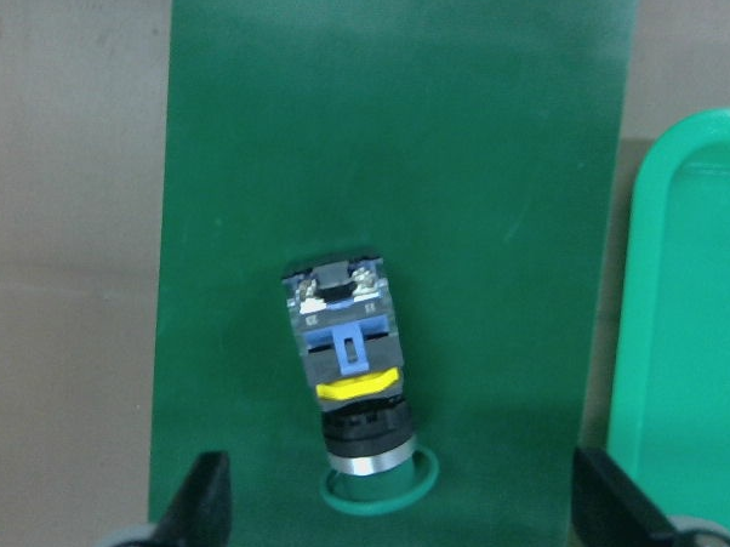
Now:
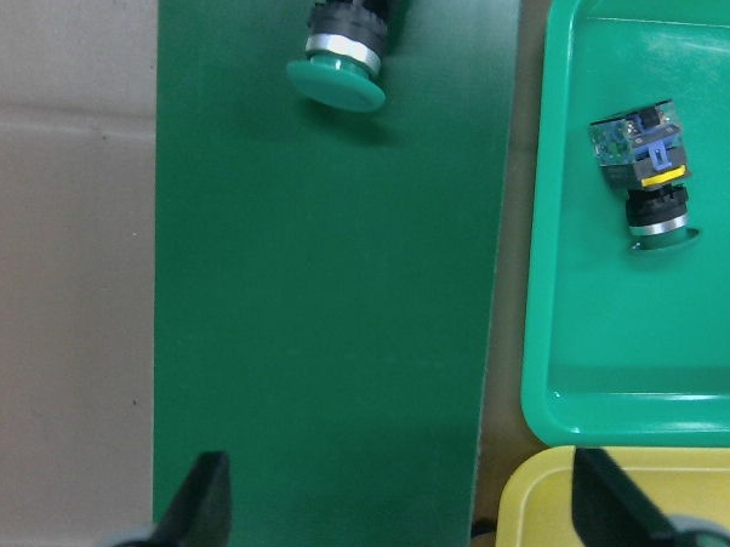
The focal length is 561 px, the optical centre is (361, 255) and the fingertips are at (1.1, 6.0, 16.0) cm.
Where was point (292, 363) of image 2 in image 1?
out of view
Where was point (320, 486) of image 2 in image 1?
out of view
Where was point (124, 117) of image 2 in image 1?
[126, 277]
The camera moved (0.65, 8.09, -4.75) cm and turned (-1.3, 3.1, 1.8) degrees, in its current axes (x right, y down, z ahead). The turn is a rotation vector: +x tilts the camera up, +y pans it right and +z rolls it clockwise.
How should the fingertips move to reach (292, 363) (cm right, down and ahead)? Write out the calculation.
Match in image 1: out of view, so can't triangulate
Estimated depth ≈ 24.6 cm
Right of the camera = (x − centre x) × depth ÷ focal length = (292 − 361) × 24.6 ÷ 561 = -3.0 cm
Down from the camera = (y − centre y) × depth ÷ focal length = (363 − 255) × 24.6 ÷ 561 = 4.7 cm
Offset = (right, down, depth) − fingertips = (-3.0, 4.7, 24.6) − (1.1, 6.0, 16.0) = (-4.1, -1.3, 8.6) cm
If I closed now, would that point be between the fingertips? no
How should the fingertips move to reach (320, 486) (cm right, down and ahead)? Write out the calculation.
Match in image 1: out of view, so can't triangulate
Estimated depth ≈ 25.6 cm
Right of the camera = (x − centre x) × depth ÷ focal length = (320 − 361) × 25.6 ÷ 561 = -1.9 cm
Down from the camera = (y − centre y) × depth ÷ focal length = (486 − 255) × 25.6 ÷ 561 = 10.5 cm
Offset = (right, down, depth) − fingertips = (-1.9, 10.5, 25.6) − (1.1, 6.0, 16.0) = (-3.0, 4.5, 9.6) cm
If I closed now, would that point be between the fingertips? no
